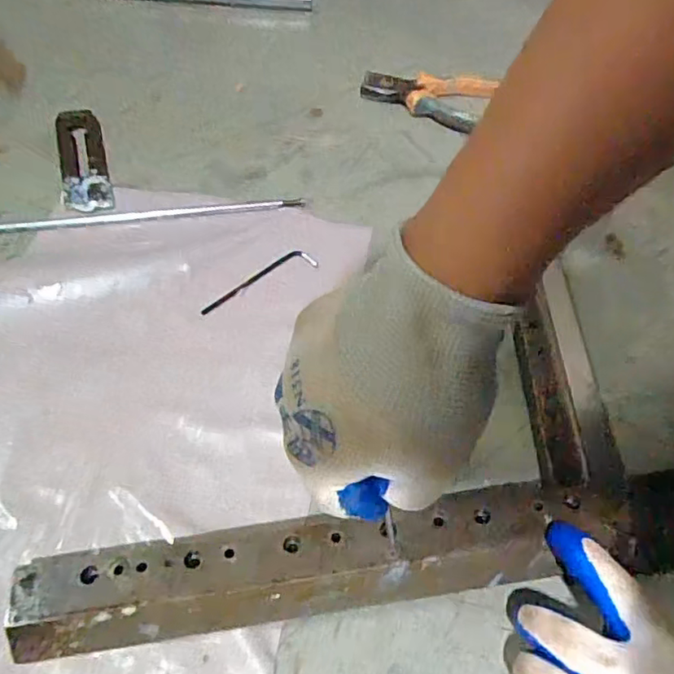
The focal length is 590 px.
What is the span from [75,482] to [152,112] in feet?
1.401

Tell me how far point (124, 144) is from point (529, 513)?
52.1 centimetres

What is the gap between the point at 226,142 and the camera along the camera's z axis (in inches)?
25.23

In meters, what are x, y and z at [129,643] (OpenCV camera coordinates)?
(-0.121, 0.178, 0.344)

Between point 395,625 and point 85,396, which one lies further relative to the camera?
point 85,396

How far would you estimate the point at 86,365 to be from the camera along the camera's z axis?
0.456 metres

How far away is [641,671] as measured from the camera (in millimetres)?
302

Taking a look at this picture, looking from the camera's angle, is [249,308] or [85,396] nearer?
[85,396]

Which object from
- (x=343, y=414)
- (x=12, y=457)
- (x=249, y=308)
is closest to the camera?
(x=343, y=414)

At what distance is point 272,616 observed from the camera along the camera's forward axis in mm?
352

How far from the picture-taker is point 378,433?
23.3cm

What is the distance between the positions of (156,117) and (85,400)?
0.356m

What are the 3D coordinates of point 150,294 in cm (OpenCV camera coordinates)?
(-15.7, -3.6, 50.2)

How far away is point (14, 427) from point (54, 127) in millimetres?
356

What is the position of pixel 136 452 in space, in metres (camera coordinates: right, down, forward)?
(-0.144, 0.083, 0.425)

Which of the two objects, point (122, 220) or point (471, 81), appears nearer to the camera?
point (122, 220)

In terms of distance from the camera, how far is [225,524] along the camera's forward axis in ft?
1.292

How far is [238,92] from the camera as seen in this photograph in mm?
696

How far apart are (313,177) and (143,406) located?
0.294 meters

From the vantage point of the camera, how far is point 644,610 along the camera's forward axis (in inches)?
12.48

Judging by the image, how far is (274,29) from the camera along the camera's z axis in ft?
2.656

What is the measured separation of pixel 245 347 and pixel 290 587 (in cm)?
19.6

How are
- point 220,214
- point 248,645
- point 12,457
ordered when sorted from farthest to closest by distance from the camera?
point 220,214 → point 12,457 → point 248,645
